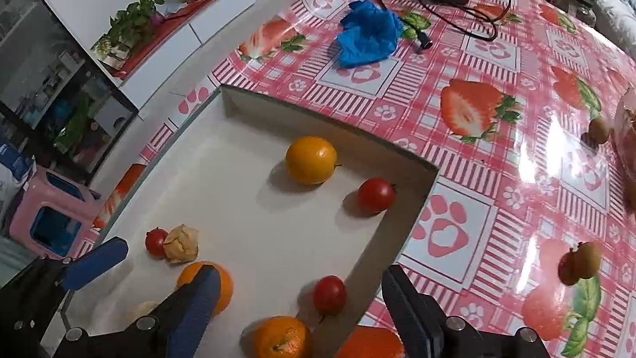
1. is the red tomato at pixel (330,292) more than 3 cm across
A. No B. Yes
A.
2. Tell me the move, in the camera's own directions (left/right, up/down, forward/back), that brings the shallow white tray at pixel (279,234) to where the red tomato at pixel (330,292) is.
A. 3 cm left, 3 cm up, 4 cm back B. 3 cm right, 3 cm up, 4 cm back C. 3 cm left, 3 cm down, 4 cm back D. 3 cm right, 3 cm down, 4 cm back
D.
